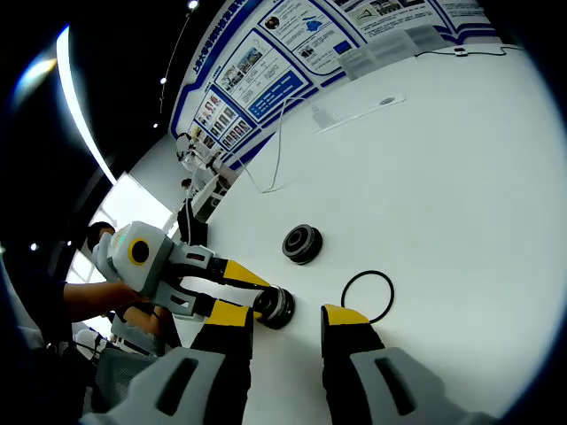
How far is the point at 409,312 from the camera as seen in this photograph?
9.2 centimetres

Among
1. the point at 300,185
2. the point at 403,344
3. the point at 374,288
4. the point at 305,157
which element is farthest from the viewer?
the point at 305,157

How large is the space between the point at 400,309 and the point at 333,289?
62 millimetres

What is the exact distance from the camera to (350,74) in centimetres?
70.9

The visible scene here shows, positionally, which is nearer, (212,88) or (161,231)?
(161,231)

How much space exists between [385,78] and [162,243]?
74.4cm

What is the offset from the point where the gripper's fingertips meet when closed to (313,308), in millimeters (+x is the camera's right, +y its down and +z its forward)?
(19, 16, 25)

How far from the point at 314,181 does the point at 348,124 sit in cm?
18.7

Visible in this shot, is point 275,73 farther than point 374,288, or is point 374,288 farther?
point 275,73

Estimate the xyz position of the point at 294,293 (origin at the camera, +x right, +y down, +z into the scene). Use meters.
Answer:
(0.007, 0.074, 0.177)

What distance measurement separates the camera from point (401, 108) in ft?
0.837

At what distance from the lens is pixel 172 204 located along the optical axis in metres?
3.643

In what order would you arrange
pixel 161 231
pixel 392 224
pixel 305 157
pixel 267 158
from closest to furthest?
pixel 392 224 < pixel 161 231 < pixel 305 157 < pixel 267 158

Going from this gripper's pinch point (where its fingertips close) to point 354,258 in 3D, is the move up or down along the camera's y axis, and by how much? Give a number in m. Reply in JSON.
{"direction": "up", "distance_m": 0.028}

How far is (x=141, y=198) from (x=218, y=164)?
2.521 m

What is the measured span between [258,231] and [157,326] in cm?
61.3

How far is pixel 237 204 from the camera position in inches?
21.03

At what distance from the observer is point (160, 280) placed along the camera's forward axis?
0.556 ft

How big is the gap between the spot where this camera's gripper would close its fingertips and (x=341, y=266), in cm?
6.0

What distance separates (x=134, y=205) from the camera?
3.065 m

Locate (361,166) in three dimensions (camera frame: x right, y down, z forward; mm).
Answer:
(101, -71, 234)

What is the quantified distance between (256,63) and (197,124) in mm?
1849

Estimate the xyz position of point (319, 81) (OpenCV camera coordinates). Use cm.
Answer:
(36.3, -154.8, 167.5)

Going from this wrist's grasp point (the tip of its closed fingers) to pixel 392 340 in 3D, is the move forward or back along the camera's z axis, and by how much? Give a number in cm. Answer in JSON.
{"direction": "back", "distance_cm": 3.7}

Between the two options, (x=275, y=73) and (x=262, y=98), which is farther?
(x=262, y=98)

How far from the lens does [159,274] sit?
170mm

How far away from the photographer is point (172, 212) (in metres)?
3.610
